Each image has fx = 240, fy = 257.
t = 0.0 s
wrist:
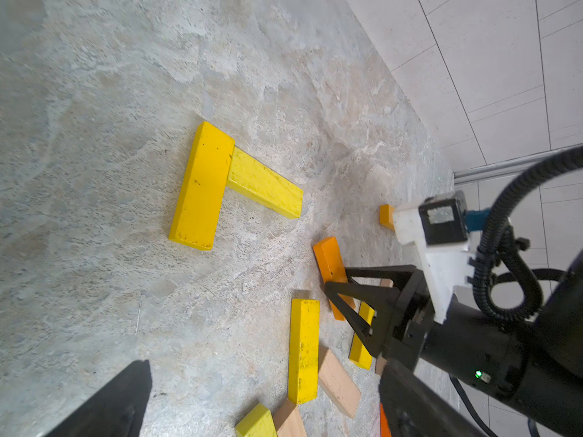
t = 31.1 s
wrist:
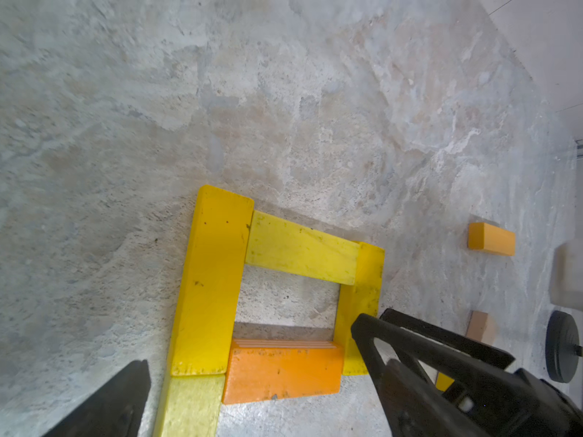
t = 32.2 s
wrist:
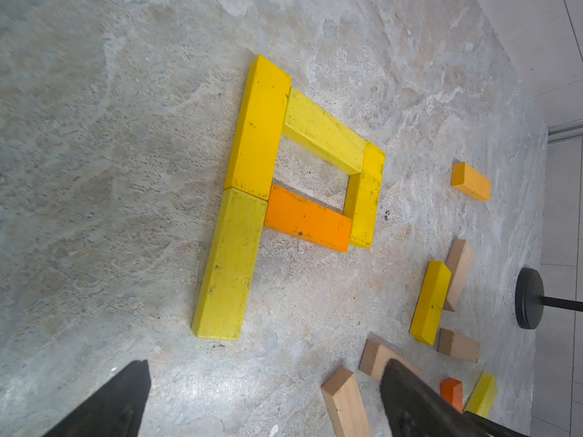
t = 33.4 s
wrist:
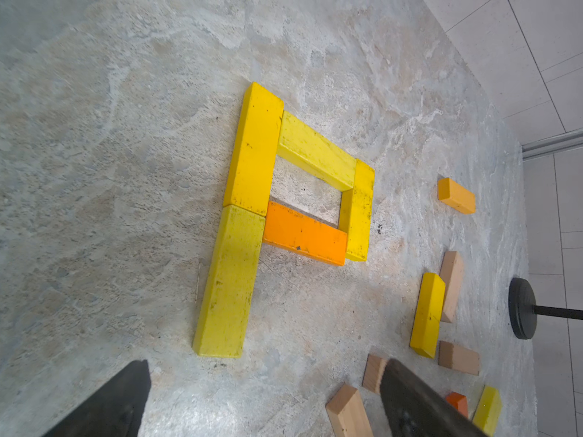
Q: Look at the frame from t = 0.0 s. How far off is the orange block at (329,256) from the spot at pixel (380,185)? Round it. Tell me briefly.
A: Just about 20 centimetres.
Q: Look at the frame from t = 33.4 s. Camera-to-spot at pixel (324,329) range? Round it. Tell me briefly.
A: 21 centimetres, roughly.
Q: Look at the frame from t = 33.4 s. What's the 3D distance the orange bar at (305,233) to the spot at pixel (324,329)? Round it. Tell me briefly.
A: approx 8 centimetres
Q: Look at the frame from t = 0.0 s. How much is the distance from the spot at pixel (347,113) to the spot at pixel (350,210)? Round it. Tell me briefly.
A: Straight line: 13 centimetres.
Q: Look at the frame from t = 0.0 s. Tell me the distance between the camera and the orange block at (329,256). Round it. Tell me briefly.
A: 28 centimetres.
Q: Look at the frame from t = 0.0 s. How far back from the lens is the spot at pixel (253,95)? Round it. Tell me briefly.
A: Its depth is about 24 centimetres.
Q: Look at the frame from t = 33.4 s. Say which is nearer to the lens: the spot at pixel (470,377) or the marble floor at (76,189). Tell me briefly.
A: That's the marble floor at (76,189).
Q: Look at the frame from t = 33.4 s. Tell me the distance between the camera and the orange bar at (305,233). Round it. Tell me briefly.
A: Roughly 19 centimetres from the viewpoint.
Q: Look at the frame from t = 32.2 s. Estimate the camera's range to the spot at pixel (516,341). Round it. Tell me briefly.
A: Around 50 centimetres.
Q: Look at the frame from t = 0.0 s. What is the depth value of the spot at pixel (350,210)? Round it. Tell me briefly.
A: About 34 centimetres from the camera.
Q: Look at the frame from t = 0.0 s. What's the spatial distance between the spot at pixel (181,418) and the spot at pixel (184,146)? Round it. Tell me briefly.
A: 18 centimetres or so.
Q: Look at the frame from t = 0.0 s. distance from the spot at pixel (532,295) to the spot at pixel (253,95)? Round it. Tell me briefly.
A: It comes to 27 centimetres.
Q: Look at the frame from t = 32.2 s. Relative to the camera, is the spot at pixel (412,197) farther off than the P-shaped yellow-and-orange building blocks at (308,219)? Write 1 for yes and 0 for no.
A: 1
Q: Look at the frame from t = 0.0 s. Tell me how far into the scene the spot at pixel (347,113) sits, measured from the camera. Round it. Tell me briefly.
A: Somewhere near 36 centimetres.
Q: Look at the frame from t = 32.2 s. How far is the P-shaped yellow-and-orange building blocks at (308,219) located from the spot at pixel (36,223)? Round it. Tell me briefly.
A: Around 16 centimetres, point to point.
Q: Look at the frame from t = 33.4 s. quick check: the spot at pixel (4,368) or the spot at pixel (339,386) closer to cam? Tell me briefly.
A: Going with the spot at pixel (4,368).
